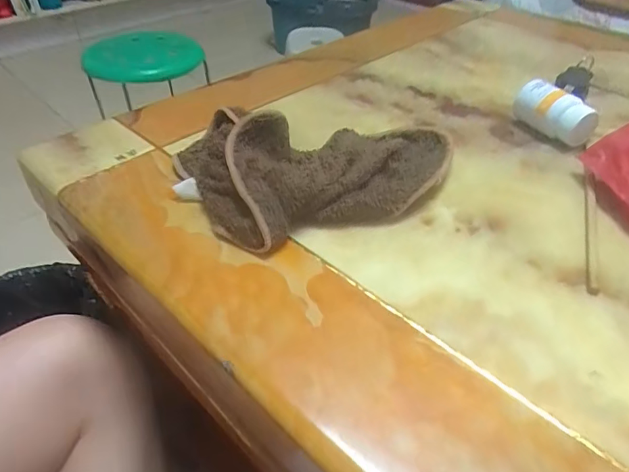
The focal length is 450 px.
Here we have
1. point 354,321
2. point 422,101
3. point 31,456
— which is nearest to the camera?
point 354,321

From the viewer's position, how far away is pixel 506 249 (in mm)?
328

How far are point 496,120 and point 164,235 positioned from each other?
353mm

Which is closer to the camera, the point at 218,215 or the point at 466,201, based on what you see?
the point at 218,215

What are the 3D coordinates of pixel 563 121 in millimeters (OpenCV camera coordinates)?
(231, -106, 421)

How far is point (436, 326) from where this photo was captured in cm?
27.9

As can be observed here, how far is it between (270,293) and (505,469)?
0.160 m

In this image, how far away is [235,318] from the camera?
279mm

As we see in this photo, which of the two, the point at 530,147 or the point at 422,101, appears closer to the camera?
the point at 530,147

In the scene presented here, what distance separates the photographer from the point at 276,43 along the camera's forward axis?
2116mm

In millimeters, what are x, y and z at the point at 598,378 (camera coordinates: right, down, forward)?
(156, 78, 250)

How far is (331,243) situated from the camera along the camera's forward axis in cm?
33.2

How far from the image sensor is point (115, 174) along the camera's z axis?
39.1cm

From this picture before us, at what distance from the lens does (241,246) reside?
1.054 feet

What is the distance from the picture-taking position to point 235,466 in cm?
56.5

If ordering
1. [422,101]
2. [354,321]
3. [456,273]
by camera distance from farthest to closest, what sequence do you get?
[422,101] → [456,273] → [354,321]

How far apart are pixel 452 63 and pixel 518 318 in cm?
41.4

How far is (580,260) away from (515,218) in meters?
0.057

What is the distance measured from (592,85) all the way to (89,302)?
2.155 feet

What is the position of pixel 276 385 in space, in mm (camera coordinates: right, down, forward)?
(-20, 81, 247)

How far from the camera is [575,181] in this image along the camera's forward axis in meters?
0.395

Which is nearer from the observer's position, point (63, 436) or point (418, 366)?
point (418, 366)

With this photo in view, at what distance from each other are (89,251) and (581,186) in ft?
1.374
